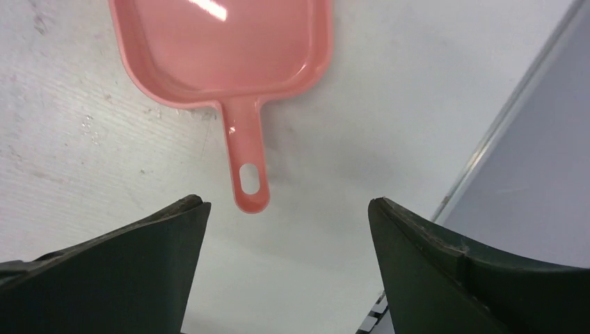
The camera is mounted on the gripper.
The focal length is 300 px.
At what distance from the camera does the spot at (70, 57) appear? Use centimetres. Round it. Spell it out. Twenty-one centimetres.
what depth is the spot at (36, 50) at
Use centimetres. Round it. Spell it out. Twenty centimetres.
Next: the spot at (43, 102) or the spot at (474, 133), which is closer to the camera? The spot at (43, 102).
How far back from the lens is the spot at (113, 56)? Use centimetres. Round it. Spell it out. Twenty-one centimetres.
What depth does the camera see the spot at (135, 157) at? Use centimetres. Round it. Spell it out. Twenty-four centimetres.
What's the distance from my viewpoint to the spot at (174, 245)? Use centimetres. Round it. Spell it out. Eleven centimetres.
